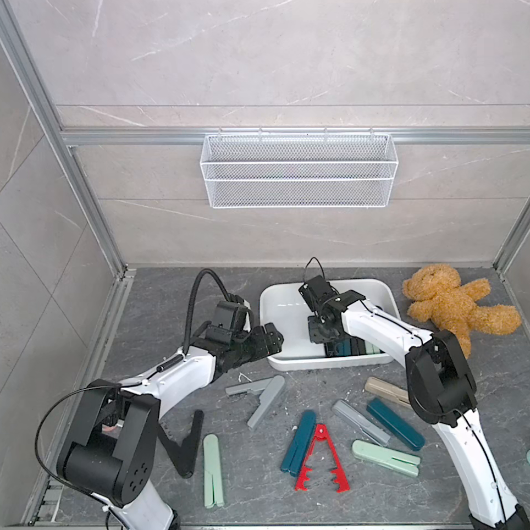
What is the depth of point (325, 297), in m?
0.853
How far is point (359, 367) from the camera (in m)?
1.007
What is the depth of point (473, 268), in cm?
125.5
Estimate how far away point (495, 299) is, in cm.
116.2
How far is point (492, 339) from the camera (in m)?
1.069
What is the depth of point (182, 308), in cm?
114.0
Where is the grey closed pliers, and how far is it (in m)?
(369, 427), 0.874 m
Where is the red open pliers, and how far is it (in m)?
(321, 433), 0.875 m
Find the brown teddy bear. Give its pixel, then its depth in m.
(437, 291), 1.077 m
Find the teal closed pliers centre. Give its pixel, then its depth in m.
(294, 460), 0.842 m
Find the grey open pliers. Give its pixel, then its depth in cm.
(268, 389), 94.8 cm
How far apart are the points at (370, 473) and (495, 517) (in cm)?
26.0
